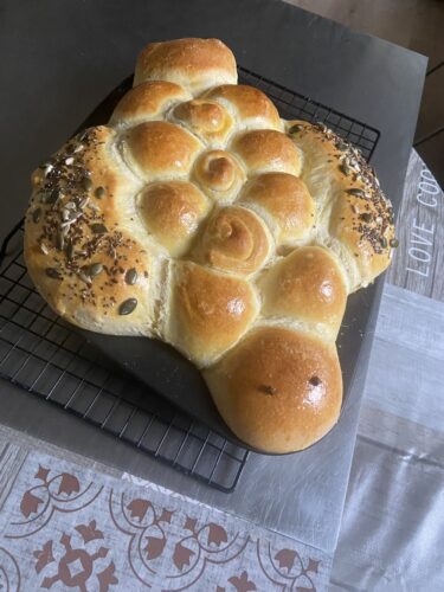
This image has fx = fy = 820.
Prompt: Planning a pinch grasp: is the bread loaf @ x=213, y=238 narrower than the 60 centimeters finger gap? Reply YES or NO.
Response: YES

Prompt: So which is further, the bread loaf @ x=213, y=238 or the black metal grid @ x=314, y=113?
Response: The black metal grid is further away.

